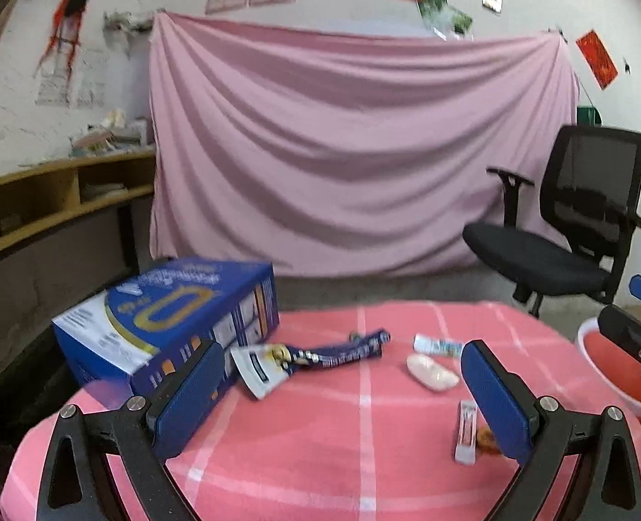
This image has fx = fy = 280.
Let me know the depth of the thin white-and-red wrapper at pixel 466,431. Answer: around 16.4 cm
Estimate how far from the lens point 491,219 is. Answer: around 95.9 cm
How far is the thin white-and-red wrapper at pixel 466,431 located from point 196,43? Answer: around 131.7 cm
